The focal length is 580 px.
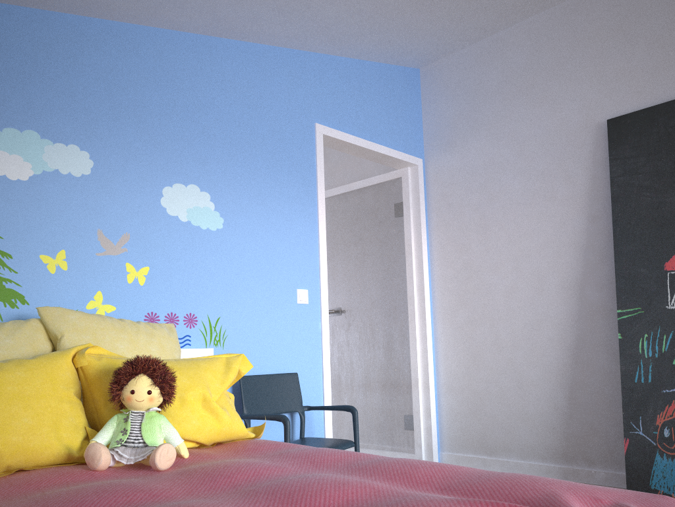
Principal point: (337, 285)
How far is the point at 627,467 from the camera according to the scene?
9.57 ft

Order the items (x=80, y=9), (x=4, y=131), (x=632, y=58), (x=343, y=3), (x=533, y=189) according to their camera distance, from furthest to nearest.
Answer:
(x=533, y=189) → (x=632, y=58) → (x=343, y=3) → (x=80, y=9) → (x=4, y=131)

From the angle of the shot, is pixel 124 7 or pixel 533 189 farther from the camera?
pixel 533 189

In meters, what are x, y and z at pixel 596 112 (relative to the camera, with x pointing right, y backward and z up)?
(1.49, -3.35, 0.99)

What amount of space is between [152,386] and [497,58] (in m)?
3.20

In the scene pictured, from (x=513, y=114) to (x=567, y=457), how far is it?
2.12m

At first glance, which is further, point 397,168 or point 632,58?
point 397,168

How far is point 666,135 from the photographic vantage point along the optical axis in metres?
3.03

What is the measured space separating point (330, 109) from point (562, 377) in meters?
2.12

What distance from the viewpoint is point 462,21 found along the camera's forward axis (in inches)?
138

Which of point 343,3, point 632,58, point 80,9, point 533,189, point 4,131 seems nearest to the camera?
point 4,131

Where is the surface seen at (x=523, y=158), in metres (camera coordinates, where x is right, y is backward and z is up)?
(1.16, -3.66, 0.80)

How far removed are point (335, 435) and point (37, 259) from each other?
9.06ft

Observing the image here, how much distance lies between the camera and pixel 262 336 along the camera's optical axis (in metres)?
3.03

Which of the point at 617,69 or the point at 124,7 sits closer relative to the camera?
the point at 124,7

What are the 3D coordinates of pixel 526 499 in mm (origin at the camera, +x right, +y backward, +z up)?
(376, -1161, -425)

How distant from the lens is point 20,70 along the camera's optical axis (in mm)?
2335

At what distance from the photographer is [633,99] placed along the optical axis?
3.20 meters

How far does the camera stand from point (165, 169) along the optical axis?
274 cm

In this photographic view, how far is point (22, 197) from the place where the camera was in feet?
7.52

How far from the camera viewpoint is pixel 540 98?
360cm

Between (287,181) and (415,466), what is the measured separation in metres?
2.13

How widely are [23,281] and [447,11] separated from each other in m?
2.62
